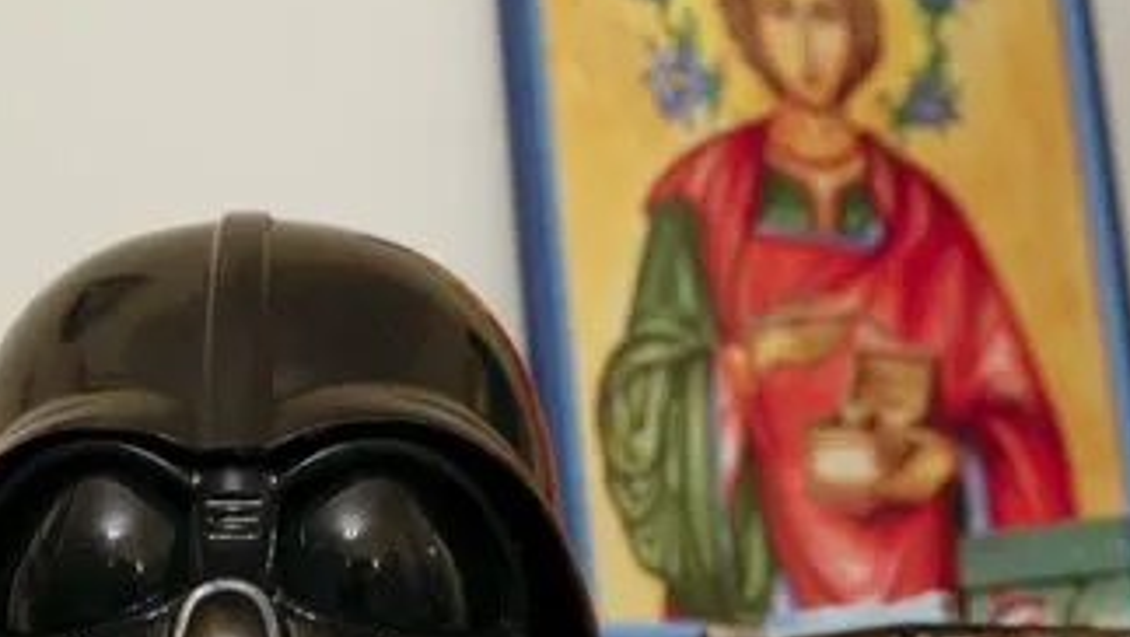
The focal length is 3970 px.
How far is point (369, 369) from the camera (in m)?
1.244
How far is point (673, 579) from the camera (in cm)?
169.1
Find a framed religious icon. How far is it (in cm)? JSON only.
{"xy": [806, 194], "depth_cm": 175.6}
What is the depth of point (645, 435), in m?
1.696
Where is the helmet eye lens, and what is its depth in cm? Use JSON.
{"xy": [386, 554], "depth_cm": 121.9}
